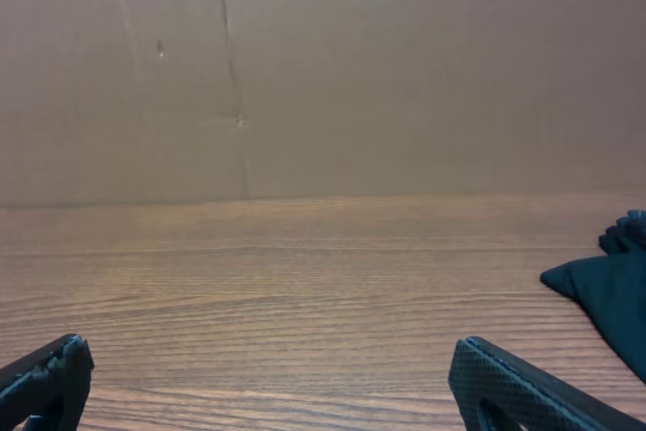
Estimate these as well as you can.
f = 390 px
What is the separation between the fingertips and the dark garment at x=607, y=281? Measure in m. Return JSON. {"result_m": 0.407}
